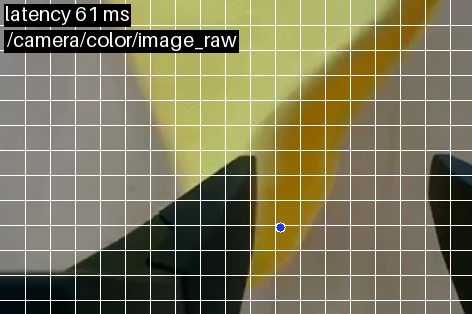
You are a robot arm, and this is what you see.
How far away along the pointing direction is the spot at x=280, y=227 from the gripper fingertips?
~6.6 centimetres
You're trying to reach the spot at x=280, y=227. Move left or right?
left
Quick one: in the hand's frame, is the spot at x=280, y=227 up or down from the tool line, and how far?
down: 5.9 centimetres
